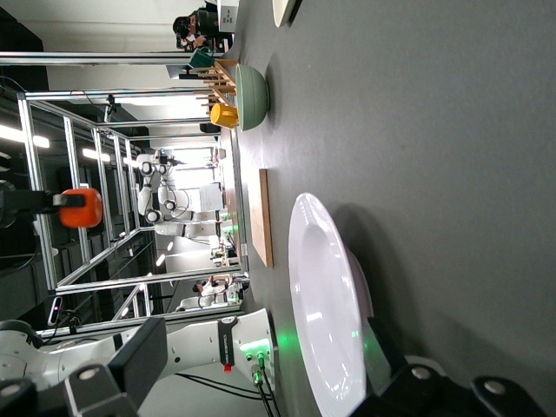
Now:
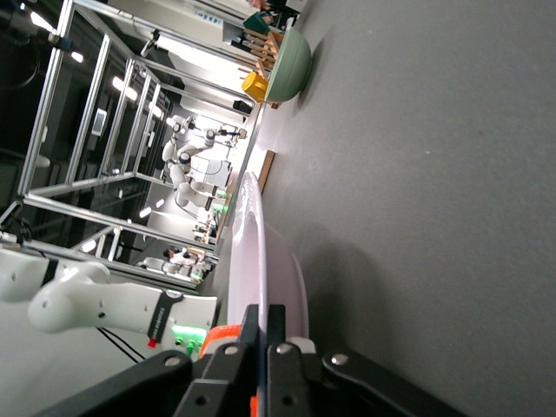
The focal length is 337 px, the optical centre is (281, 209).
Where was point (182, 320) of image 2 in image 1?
[245, 338]
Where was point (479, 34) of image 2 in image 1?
[382, 78]
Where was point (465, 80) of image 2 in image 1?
[385, 108]
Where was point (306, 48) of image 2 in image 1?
[258, 75]
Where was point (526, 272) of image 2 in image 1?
[446, 217]
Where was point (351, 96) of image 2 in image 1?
[315, 117]
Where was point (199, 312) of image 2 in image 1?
[256, 326]
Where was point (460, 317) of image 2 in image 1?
[429, 251]
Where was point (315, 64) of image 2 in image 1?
[271, 86]
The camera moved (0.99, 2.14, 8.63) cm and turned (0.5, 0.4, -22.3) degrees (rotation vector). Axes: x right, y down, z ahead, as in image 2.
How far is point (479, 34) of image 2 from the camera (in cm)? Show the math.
In image 1: (382, 78)
Lens distortion: small
Corrected for the turn = (382, 78) rotated by (-0.5, -0.4, 22.3) degrees = (421, 129)
Shift in y = 129 − 34 = 95 px
Pixels from centre = 129 − 209 = -80 px
Depth = (focal length × move down − pixels from centre × move ahead) / shift = (337 × 2.14 − (-80) × 8.63) / 95 = (721.18 − (-690.4)) / 95 = 1411.58 / 95 = 14.9 cm
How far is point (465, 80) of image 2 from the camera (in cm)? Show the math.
In image 1: (385, 108)
Lens distortion: small
Corrected for the turn = (385, 108) rotated by (-0.5, -0.4, 22.3) degrees = (412, 158)
Shift in y = 158 − 80 = 78 px
Pixels from centre = 158 − 209 = -51 px
Depth = (focal length × move down − pixels from centre × move ahead) / shift = (337 × 2.14 − (-51) × 8.63) / 78 = (721.18 − (-440.13)) / 78 = 1161.31 / 78 = 14.9 cm
